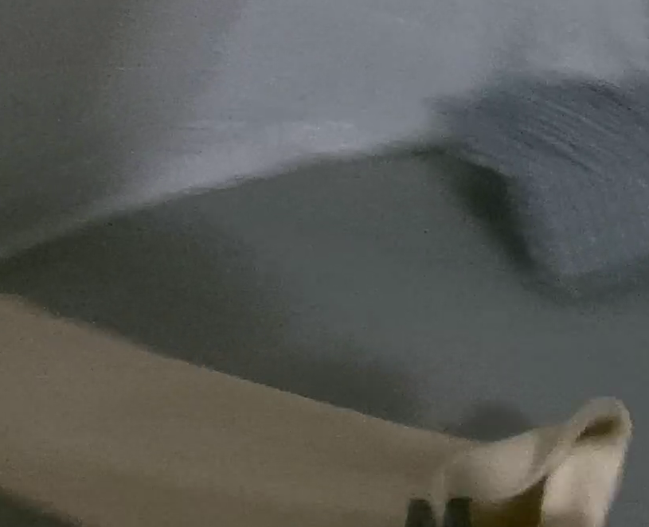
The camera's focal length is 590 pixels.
Need depth of the point at (x=52, y=181) from the camera. Measure in cm. Format: JSON
Answer: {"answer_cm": 56.2}
Please determine whether the point at (x=592, y=45) is closer to the camera than the point at (x=256, y=347). Format: JSON
Answer: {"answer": false}
Distance between the point at (x=206, y=162) and the point at (x=256, y=347) please
Measure in cm. Format: JSON
Answer: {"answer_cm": 32.2}
Distance of the point at (x=349, y=76) from the lens? Measure in cm. Format: JSON
Answer: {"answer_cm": 56.0}
Report the depth value at the point at (x=58, y=526). Measure in cm. Format: JSON
Answer: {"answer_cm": 21.5}
Work out how far the point at (x=206, y=162) is from the camera's viewpoint. Measure in cm. Format: JSON
Answer: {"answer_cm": 58.8}
what is distance of the point at (x=45, y=281) to the camera
Measure in cm. Format: JSON
Answer: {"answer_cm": 47.5}
